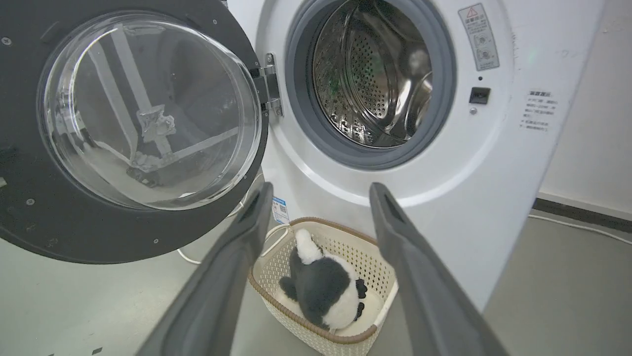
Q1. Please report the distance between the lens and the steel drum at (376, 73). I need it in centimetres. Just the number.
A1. 75.3

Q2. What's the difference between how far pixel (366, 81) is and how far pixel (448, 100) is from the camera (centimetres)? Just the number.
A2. 41.1

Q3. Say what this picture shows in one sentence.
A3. A front-loading washing machine stands with its round door open, and a basket holding a black and white plush toy sits on the floor in front of it.

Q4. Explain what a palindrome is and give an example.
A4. A palindrome is a word or phrase that reads the same forwards and backwards, such as "level".

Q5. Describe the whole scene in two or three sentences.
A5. A white front-loading washer has its dark-rimmed, clear-windowed door swung open to the left, showing a shiny perforated metal drum. Below it, a beige basket with a brown rim rests on a grey floor and holds a fluffy black and white stuffed toy. Two dark gripper fingers reach into view from the bottom of the picture.

